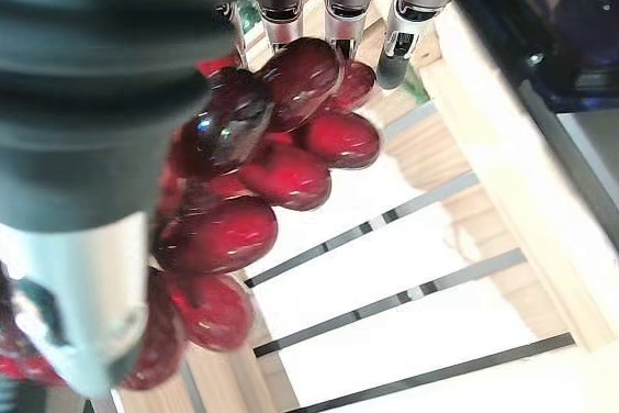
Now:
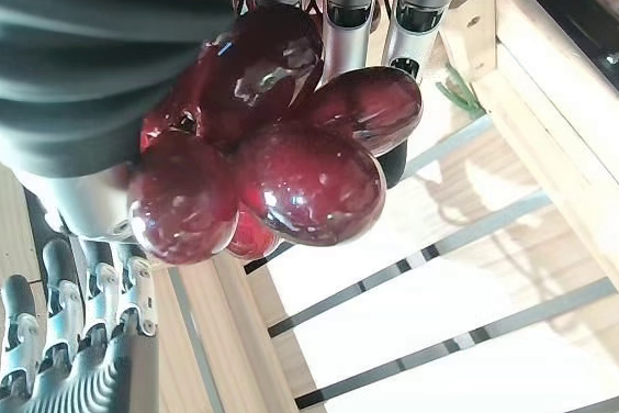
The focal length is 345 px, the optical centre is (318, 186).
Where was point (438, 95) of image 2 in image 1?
hidden
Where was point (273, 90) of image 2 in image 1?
moved
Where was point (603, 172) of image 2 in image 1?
[515, 162]
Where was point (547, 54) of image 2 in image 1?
[475, 54]
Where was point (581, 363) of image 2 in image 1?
[494, 317]
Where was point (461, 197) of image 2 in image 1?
[406, 173]
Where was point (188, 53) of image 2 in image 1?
on the gripper
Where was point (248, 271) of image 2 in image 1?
hidden
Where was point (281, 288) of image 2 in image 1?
hidden
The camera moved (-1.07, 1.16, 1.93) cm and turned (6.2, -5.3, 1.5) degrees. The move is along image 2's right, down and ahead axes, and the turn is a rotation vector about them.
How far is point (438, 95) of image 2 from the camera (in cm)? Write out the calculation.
Same point in image 1: hidden, so can't triangulate
Estimated depth: about 33.3 cm
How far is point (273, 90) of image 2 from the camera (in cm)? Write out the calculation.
Same point in image 1: it moved, so can't triangulate
Estimated depth: about 9.5 cm
